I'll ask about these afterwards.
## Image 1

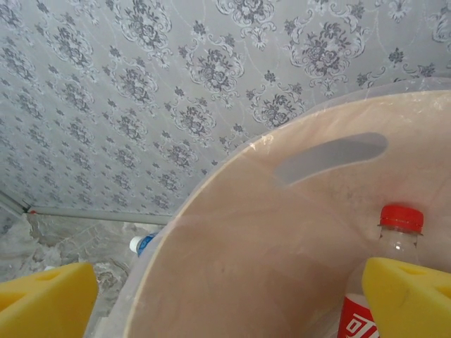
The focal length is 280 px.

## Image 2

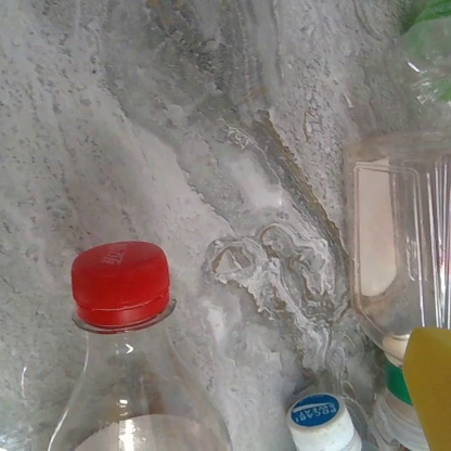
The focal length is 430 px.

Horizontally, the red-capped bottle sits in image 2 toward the left.
